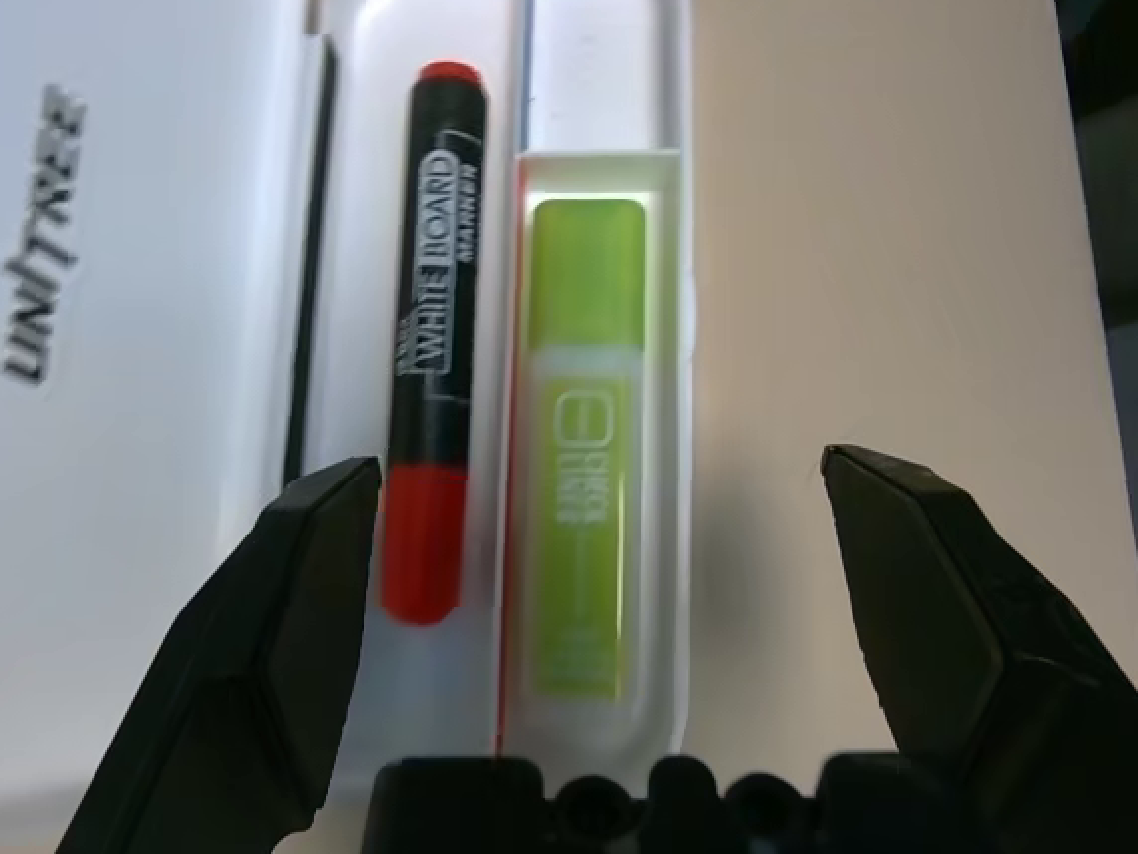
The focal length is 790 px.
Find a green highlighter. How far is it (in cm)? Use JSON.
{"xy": [587, 309], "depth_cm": 17.1}
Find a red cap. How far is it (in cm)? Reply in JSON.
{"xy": [422, 516], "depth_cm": 16.0}
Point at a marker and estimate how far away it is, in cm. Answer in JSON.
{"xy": [428, 452], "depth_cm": 16.2}
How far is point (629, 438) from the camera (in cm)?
16.9
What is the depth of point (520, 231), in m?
0.178
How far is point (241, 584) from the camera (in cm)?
8.9
